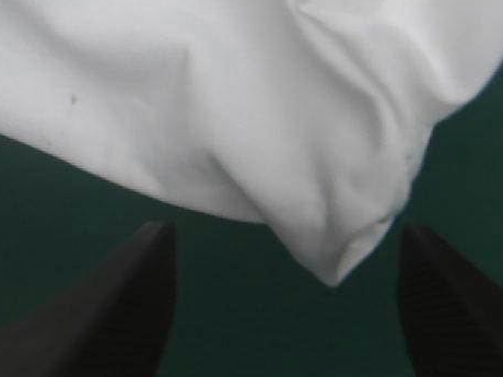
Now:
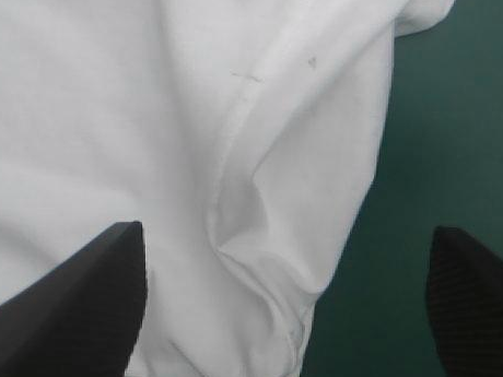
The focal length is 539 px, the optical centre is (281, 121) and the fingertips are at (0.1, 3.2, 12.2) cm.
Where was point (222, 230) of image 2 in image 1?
out of view
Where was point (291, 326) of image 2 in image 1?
[410, 145]
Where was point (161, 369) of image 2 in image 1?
[192, 189]
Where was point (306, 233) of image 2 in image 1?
[458, 4]
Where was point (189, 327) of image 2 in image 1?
[237, 137]
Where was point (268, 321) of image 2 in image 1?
[372, 134]
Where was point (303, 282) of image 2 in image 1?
[436, 83]
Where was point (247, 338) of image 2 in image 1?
[333, 159]
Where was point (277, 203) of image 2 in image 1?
out of view
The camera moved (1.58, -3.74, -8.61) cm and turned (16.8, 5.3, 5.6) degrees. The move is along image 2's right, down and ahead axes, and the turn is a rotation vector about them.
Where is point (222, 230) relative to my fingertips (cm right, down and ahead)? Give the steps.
Match in image 1: out of view, so can't triangulate
Estimated depth ≈ 20.4 cm
Right of the camera = (x - centre x) × depth / focal length = (222 - 281) × 20.4 / 539 = -2.2 cm
Down from the camera = (y - centre y) × depth / focal length = (230 - 121) × 20.4 / 539 = 4.1 cm
From the fingertips = (right, down, depth) - fingertips = (-2.2, 4.1, 20.4) - (0.1, 3.2, 12.2) = (-2.3, 0.9, 8.2) cm
Is that point where the fingertips would close? no
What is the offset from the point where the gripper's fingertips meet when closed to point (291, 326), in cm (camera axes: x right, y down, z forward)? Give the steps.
Match in image 1: (410, 145)
Lens distortion: small
Corrected for the turn = (410, 145) rotated by (-16.8, -5.3, -5.6) degrees = (373, 297)
Parallax in x = 373 - 291 = 82 px
Pixels from centre = 373 - 281 = 92 px
Depth = (focal length × move right - pixels from centre × move ahead) / parallax = (539 × 1.58 - 92 × (-8.61)) / 82 = (851.62 - (-792.12)) / 82 = 1643.74 / 82 = 20.0 cm
Right of the camera = (x - centre x) × depth / focal length = (291 - 281) × 20.0 / 539 = 0.4 cm
Down from the camera = (y - centre y) × depth / focal length = (326 - 121) × 20.0 / 539 = 7.6 cm
From the fingertips = (right, down, depth) - fingertips = (0.4, 7.6, 20.0) - (0.1, 3.2, 12.2) = (0.3, 4.4, 7.8) cm
Is that point where the fingertips would close? no
